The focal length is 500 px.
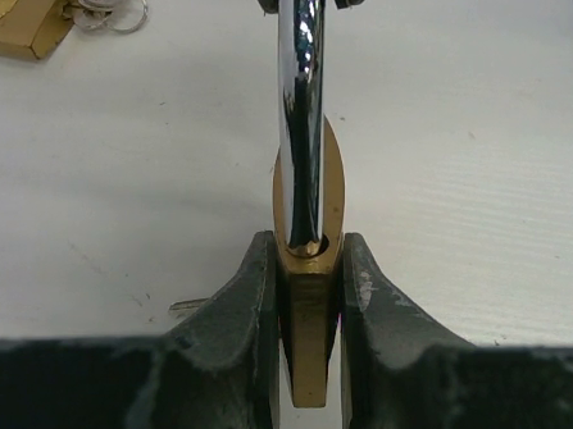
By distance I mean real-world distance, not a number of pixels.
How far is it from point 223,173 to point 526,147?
0.406 feet

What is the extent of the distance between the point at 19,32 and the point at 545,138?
23.1 centimetres

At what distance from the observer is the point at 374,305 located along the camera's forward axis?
0.298 ft

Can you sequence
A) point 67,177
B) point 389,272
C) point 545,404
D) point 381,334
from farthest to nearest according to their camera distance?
point 67,177, point 389,272, point 381,334, point 545,404

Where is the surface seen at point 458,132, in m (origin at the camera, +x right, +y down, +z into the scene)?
(0.072, -0.034, 0.202)

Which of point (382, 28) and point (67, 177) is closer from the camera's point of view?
point (67, 177)

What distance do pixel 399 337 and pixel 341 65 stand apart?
0.17m

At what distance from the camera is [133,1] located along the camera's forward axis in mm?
243

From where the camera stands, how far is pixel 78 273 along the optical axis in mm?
186

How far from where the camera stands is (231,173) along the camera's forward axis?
0.658 feet

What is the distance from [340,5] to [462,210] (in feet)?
0.39

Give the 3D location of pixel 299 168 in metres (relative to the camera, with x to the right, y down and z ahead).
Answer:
(0.002, -0.009, 0.092)

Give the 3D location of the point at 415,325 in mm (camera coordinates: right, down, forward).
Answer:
(21, 18, 81)

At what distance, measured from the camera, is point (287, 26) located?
82mm

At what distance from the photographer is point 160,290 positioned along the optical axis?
18.2 cm

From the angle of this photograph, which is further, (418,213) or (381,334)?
(418,213)

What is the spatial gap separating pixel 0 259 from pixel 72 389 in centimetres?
18.0

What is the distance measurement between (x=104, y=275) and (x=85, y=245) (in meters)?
0.01

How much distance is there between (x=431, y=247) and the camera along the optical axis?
0.18 metres

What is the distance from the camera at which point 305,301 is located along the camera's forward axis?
0.10 m

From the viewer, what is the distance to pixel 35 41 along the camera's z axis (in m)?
0.22

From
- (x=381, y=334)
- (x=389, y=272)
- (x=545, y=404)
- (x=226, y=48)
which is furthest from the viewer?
(x=226, y=48)

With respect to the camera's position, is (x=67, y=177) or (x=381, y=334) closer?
(x=381, y=334)
